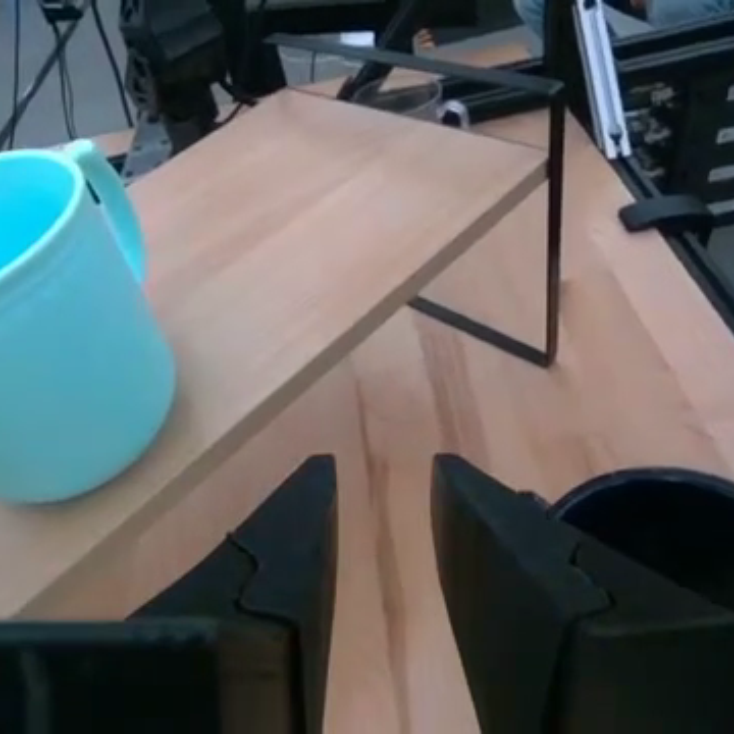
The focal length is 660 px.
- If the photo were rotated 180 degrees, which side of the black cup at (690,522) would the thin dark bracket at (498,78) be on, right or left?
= right
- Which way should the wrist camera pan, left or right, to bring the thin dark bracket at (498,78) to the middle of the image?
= right
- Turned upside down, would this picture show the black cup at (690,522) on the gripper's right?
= no
